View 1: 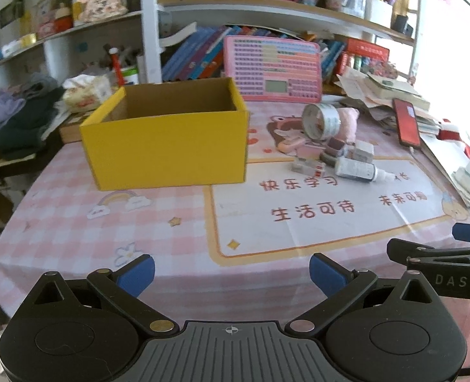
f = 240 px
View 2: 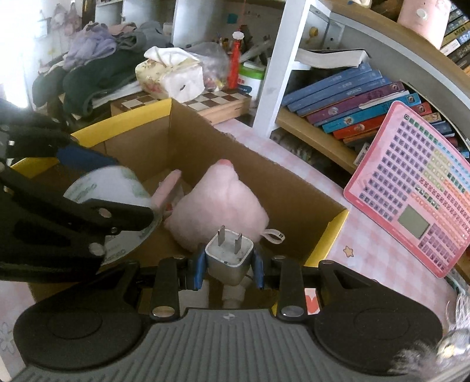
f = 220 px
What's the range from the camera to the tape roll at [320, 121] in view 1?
461 millimeters
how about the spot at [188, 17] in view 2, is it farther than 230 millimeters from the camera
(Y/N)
Y
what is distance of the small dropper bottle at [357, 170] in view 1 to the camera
376 millimeters
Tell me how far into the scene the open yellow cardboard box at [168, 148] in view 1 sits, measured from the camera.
318 millimeters
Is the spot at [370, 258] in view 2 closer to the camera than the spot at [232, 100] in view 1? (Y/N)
Y
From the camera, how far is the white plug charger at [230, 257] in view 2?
122 millimeters
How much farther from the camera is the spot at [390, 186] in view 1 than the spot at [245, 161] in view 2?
171 millimeters
